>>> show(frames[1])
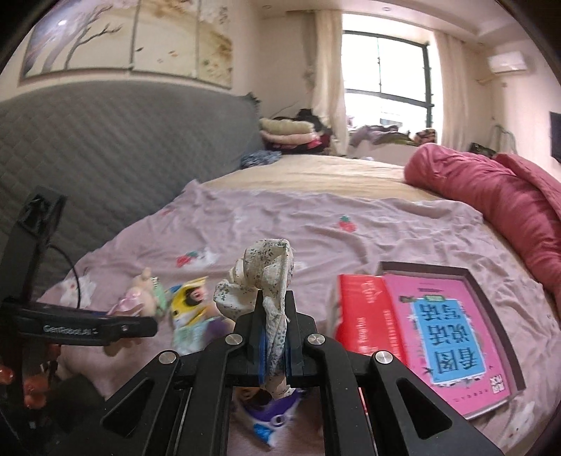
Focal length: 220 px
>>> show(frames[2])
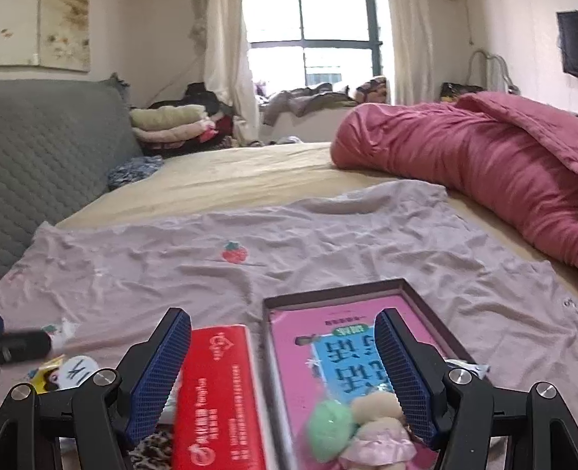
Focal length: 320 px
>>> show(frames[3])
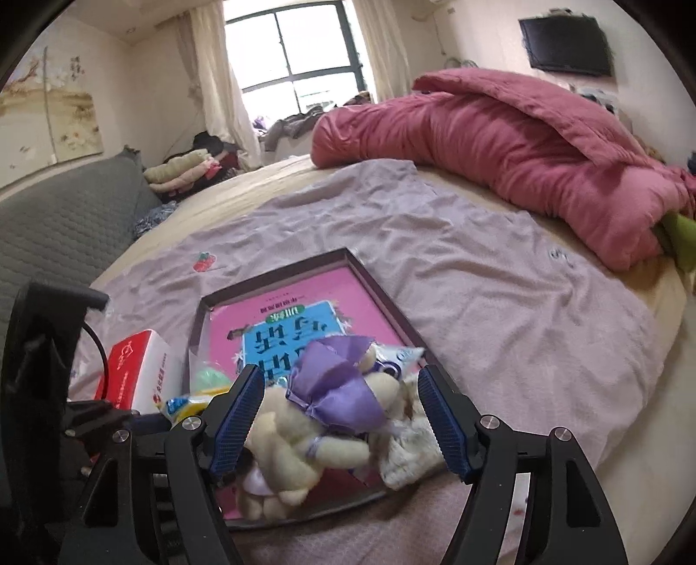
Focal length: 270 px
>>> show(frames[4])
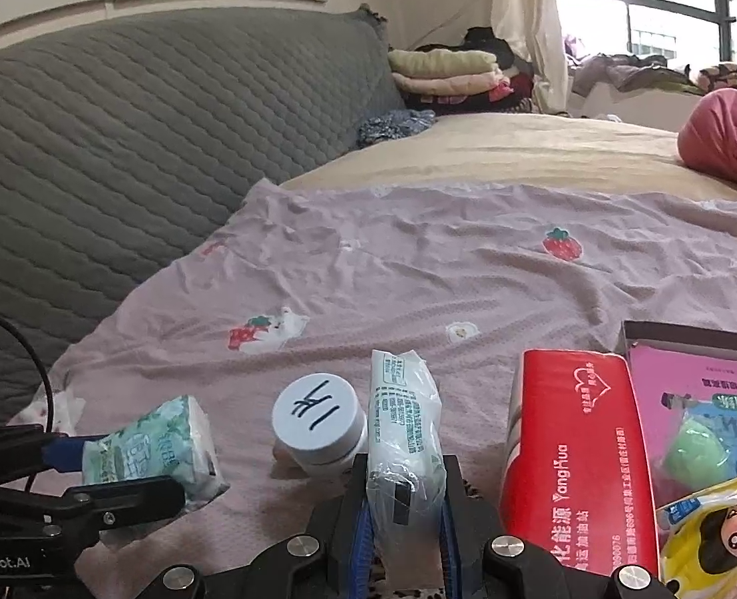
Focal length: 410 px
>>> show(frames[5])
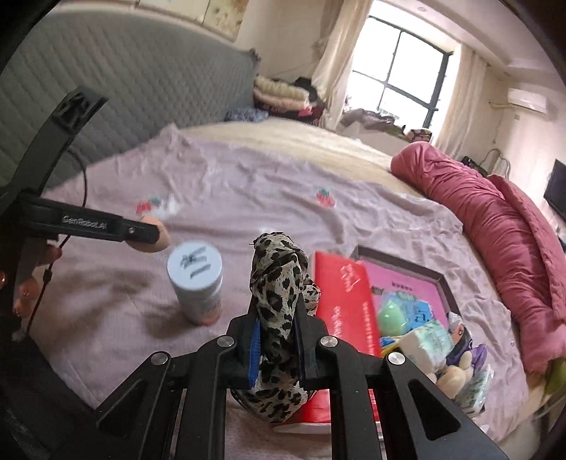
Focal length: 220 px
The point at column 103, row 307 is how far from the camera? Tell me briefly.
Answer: Somewhere near 0.19 meters.
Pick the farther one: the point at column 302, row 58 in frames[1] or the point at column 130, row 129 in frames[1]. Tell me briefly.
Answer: Farther: the point at column 302, row 58 in frames[1]
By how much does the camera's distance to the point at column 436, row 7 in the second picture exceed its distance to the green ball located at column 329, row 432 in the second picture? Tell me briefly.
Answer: by 2.28 meters
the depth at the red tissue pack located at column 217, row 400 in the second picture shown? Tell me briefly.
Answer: Looks like 0.23 meters.
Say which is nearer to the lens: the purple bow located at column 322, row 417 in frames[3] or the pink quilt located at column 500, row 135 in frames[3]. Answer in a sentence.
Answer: The nearer one is the purple bow.
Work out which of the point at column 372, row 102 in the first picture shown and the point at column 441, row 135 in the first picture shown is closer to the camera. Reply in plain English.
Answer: The point at column 441, row 135 in the first picture shown, it seems.
